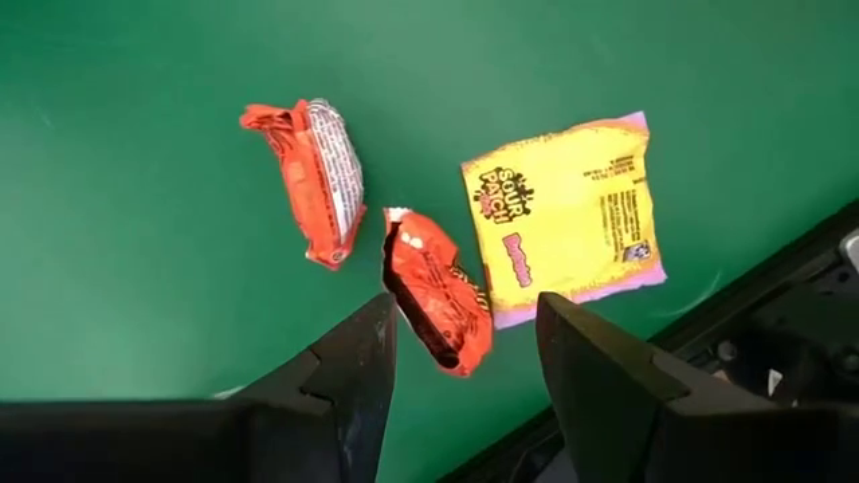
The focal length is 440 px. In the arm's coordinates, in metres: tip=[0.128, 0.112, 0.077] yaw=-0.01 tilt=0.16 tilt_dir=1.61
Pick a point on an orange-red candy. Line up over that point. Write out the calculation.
Orange-red candy: pixel (314, 160)
Going straight down, the gripper lands at: (455, 251)
Offset right in the picture ≈ -0.052 m
Offset up in the picture ≈ 0.037 m
Picture right, in the arm's axes = (cos(yaw), sin(yaw)) = (cos(-0.01), sin(-0.01)) = (1.000, -0.010)
Picture up, in the arm's axes = (-sin(yaw), cos(yaw)) = (0.010, 1.000)
Move = offset right · picture right + offset up · picture up = -0.052 · (1.000, -0.010) + 0.037 · (0.010, 1.000) = (-0.052, 0.038) m
Goal = tip + move = (0.128, 0.112) + (-0.052, 0.038) = (0.076, 0.150) m
Distance to move = √((-0.052)² + 0.038²) = 0.064 m
Lined up before moving (within 0.02 m)? 0.064 ≥ 0.02, so no
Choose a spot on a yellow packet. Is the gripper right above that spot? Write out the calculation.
Yellow packet: pixel (565, 220)
Going straight down, the gripper lands at: (455, 251)
Offset right in the picture ≈ 0.047 m
Offset up in the picture ≈ 0.011 m
Picture right, in the arm's axes = (cos(yaw), sin(yaw)) = (cos(-0.01), sin(-0.01)) = (1.000, -0.010)
Picture up, in the arm's axes = (-sin(yaw), cos(yaw)) = (0.010, 1.000)
Move = offset right · picture right + offset up · picture up = 0.047 · (1.000, -0.010) + 0.011 · (0.010, 1.000) = (0.047, 0.011) m
Goal = tip + move = (0.128, 0.112) + (0.047, 0.011) = (0.175, 0.123) m
Distance to move = √(0.047² + 0.011²) = 0.048 m
Lined up (within 0.02 m)? 0.048 ≥ 0.02, so no
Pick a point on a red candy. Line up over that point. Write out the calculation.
Red candy: pixel (435, 307)
Going straight down, the gripper lands at: (455, 251)
Offset right in the picture ≈ -0.008 m
Offset up in the picture ≈ -0.021 m
Picture right, in the arm's axes = (cos(yaw), sin(yaw)) = (cos(-0.01), sin(-0.01)) = (1.000, -0.010)
Picture up, in the arm's axes = (-sin(yaw), cos(yaw)) = (0.010, 1.000)
Move = offset right · picture right + offset up · picture up = -0.008 · (1.000, -0.010) + (-0.021) · (0.010, 1.000) = (-0.008, -0.021) m
Goal = tip + move = (0.128, 0.112) + (-0.008, -0.021) = (0.120, 0.091) m
Distance to move = √((-0.008)² + (-0.021)²) = 0.022 m
Lined up before moving (within 0.02 m)? 0.022 ≥ 0.02, so no
